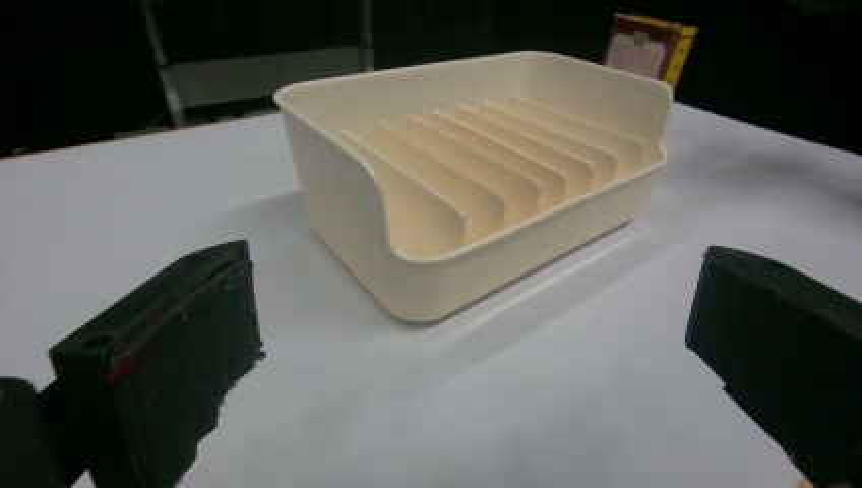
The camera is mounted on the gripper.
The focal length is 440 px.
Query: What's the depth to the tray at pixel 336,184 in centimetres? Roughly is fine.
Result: 22
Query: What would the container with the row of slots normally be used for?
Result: Keeping items sorted and upright
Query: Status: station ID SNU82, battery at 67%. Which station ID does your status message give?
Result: The station ID is SNU82.
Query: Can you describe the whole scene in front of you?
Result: A cream-coloured plastic bin with a row of thin upright dividers sits on a white tabletop, between my two dark gripper fingers. A small brown and yellow box stands farther back on the right. The background behind the table is mostly dark.
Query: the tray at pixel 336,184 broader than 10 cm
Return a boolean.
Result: True
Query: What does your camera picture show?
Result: It shows a cream plastic organizer with dividers on a white table, with dark gripper fingers on either side and a small box in the background.
